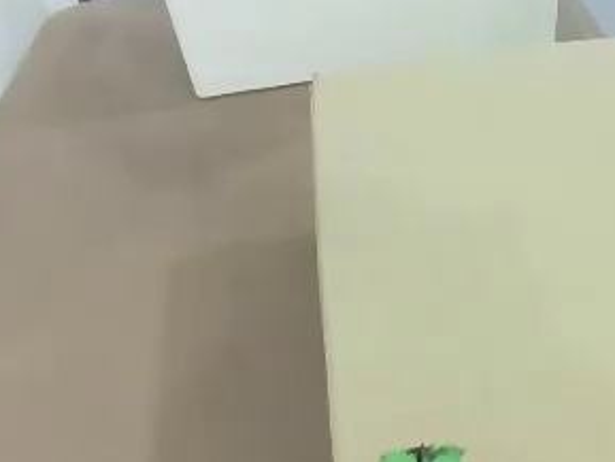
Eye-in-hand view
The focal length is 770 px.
(1) Point (303,5) — depth? Roughly is fine. Reply in plain English.
Solution: I'd estimate 62 cm.
(2) Estimate how far from the lens point (509,250) is. Roughly is fine. Reply in plain English.
Solution: About 31 cm.
(3) Determine whether point (562,11) is positioned at a distance of less than 100 cm from the camera.
Solution: Yes
